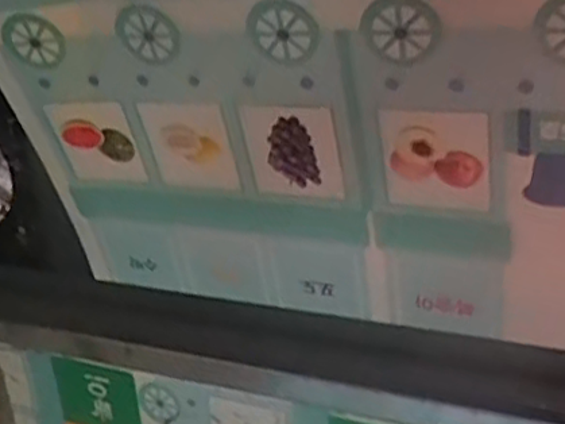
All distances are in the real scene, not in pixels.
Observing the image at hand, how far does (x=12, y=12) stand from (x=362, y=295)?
289mm

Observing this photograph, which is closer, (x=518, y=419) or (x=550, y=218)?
(x=550, y=218)

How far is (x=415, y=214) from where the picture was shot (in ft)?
1.597

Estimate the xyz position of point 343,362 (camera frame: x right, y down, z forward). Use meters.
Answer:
(0.044, 0.109, 0.582)

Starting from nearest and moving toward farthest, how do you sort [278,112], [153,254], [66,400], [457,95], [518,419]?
[457,95] → [278,112] → [518,419] → [153,254] → [66,400]

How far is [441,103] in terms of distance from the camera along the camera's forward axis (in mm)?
434

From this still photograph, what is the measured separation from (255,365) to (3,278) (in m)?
0.243

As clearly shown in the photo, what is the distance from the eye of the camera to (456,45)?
407 mm

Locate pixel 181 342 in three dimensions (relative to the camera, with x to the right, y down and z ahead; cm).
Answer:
(-8.0, 10.4, 63.3)

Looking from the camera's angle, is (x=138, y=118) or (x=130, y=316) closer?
(x=138, y=118)

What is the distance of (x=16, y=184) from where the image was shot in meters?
0.645

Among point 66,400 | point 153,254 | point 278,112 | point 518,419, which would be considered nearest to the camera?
point 278,112

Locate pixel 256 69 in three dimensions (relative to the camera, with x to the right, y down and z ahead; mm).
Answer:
(-15, -81, 457)

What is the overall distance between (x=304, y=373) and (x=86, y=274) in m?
0.194

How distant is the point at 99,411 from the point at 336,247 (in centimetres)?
30.7

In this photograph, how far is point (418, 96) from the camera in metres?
0.434

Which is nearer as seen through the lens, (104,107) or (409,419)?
(104,107)

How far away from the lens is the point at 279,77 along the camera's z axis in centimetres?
45.7

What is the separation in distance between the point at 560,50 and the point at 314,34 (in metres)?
0.124

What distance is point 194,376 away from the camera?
643 mm

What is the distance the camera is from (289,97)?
1.525 feet

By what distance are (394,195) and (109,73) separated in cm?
19.2

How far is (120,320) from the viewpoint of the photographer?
65.1 cm
